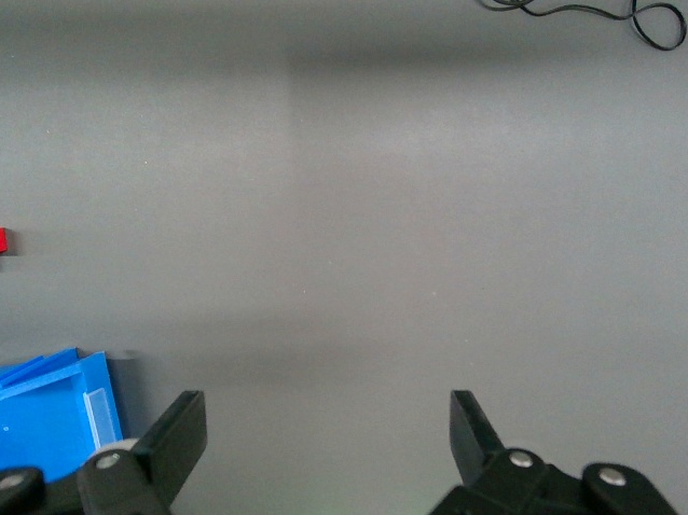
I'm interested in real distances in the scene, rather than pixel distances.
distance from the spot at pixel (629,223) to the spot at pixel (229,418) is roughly 66.3 cm
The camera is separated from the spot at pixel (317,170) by 58.9 cm.
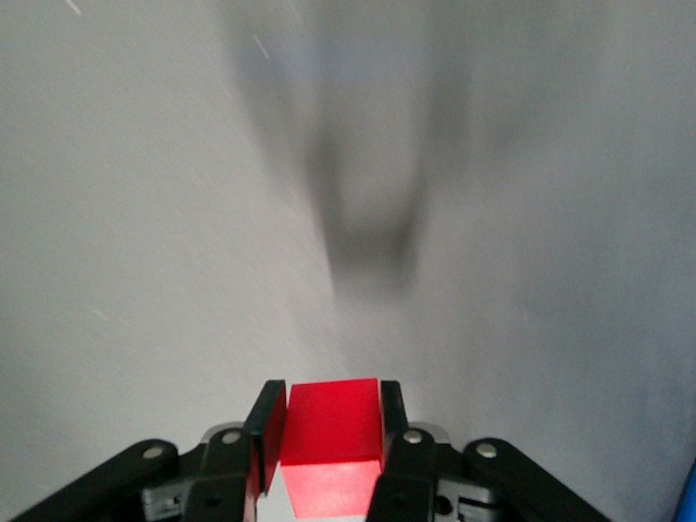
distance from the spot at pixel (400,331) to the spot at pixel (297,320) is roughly 5.6 cm
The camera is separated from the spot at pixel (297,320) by 22.3 cm.
